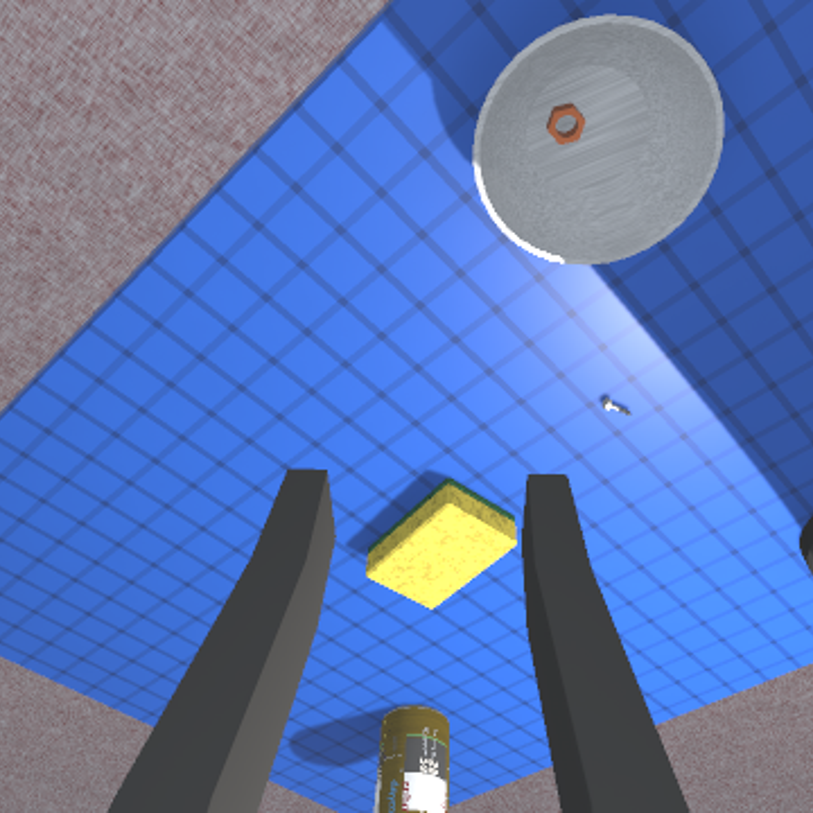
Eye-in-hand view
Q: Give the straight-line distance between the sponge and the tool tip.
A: Approximately 36.0 cm
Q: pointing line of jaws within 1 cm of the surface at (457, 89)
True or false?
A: False
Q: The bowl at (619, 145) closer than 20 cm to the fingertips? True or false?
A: False
